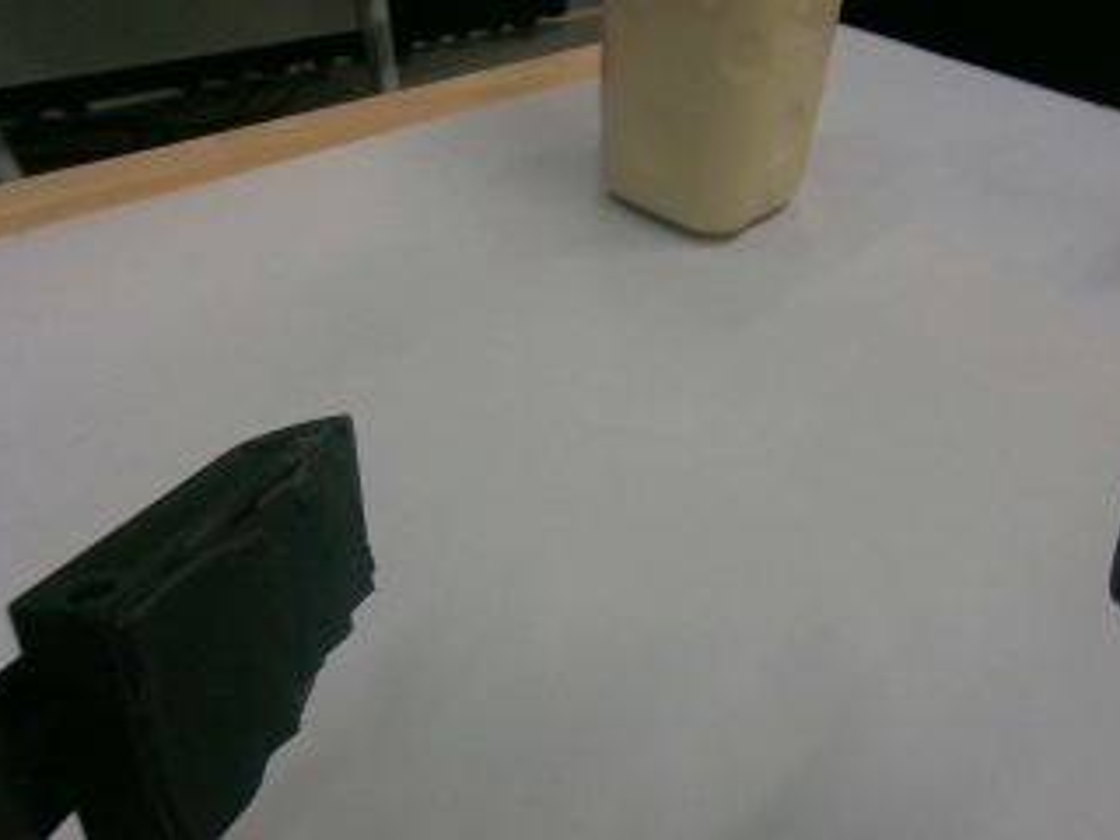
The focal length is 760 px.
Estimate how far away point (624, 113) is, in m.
0.34
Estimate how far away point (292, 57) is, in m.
2.04
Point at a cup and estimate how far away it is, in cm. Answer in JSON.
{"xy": [715, 106], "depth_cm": 30.9}
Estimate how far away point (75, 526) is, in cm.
20.7
